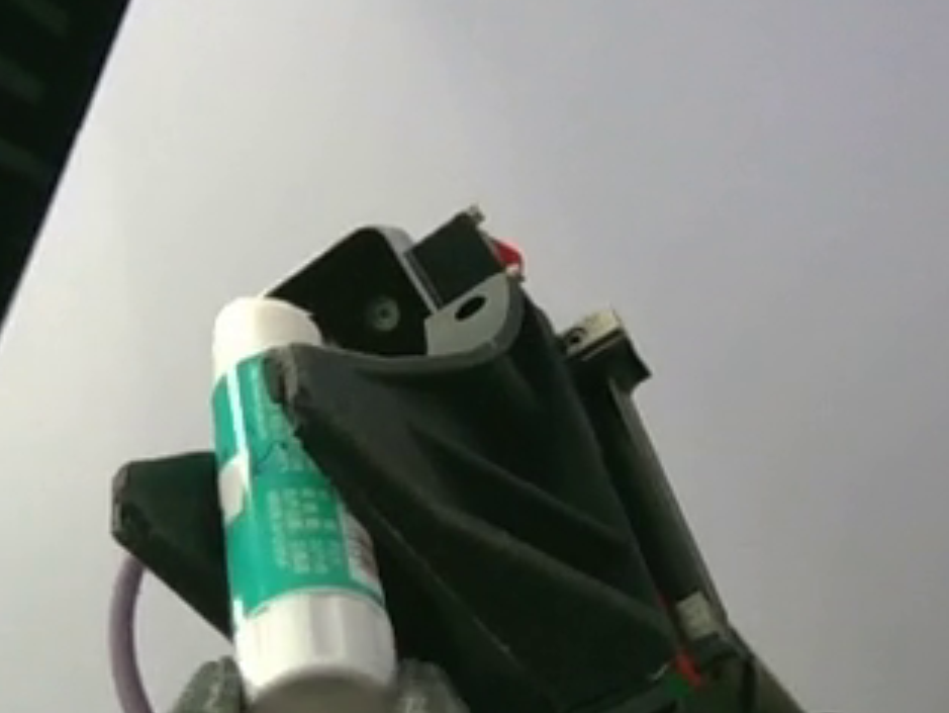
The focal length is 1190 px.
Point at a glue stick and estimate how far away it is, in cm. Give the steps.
Pixel: (307, 605)
Opposite edges: (224, 546), (356, 522)
Apparent span = sqrt((356 - 224)^2 + (546 - 522)^2) = 134 px
True span: about 1.7 cm
Depth = focal length * true span / apparent span = 1190 * 1.7 / 134 = 15.1 cm
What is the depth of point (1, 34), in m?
2.448
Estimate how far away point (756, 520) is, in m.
0.714
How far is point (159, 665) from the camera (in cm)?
80.2
